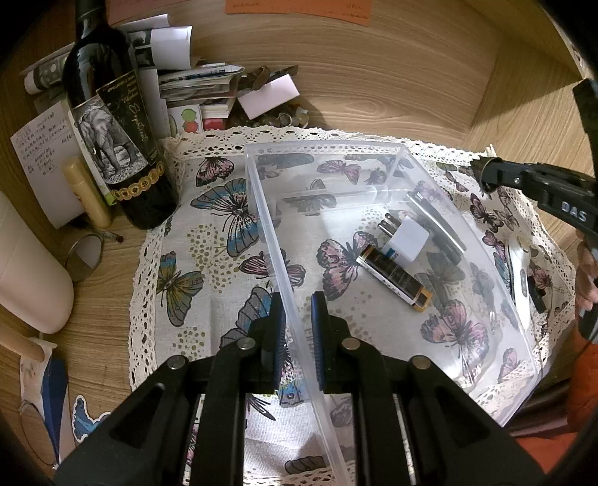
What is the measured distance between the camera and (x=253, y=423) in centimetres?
12.0

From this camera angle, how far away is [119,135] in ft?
0.423

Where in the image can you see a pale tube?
[86,194]

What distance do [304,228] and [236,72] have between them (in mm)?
181

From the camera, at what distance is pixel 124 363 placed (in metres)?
0.134

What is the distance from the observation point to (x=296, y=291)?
0.184m

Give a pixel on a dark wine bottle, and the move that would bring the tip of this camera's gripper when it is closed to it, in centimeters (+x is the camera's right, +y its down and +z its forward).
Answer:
(123,150), offset (-14.8, -11.2, 1.0)

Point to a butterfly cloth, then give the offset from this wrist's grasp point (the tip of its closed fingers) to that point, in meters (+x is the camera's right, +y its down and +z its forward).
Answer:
(187, 280), offset (-0.096, -0.001, 0.049)

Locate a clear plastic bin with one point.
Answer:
(321,144)

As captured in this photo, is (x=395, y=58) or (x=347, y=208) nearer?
(x=347, y=208)

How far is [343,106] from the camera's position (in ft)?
1.113

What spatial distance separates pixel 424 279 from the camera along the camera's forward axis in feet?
0.667

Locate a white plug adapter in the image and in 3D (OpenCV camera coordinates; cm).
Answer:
[406,234], at (9.5, -0.7, 18.9)

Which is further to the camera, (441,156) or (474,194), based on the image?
(441,156)

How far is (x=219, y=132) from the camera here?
0.761 ft

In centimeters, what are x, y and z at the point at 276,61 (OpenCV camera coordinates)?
(-3.4, -26.3, 26.0)

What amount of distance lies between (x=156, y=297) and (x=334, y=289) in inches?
6.08

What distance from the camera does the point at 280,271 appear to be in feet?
0.371

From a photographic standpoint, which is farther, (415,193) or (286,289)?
(415,193)

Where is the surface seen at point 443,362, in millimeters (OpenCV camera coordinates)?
(127, 107, 153)

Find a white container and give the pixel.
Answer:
(30, 269)

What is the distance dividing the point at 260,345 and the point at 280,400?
0.088 meters

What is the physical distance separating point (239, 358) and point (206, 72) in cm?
25.7
